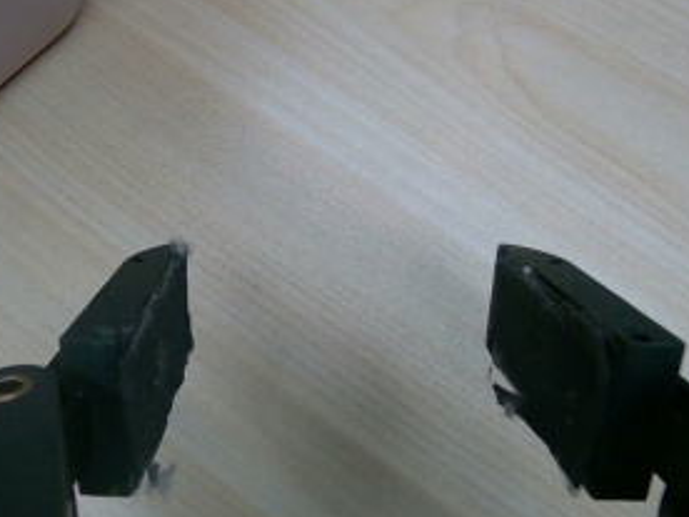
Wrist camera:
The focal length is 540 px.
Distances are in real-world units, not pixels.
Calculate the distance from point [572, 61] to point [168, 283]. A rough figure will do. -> Best guess: 14 cm.
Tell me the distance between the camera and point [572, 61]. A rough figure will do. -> Estimated at 17 cm.
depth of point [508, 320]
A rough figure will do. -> That's 10 cm.
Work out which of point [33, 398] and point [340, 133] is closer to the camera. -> It looks like point [33, 398] is nearer.
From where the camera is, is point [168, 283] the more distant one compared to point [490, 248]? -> Nope.
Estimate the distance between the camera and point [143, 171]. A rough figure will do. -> Around 14 cm.
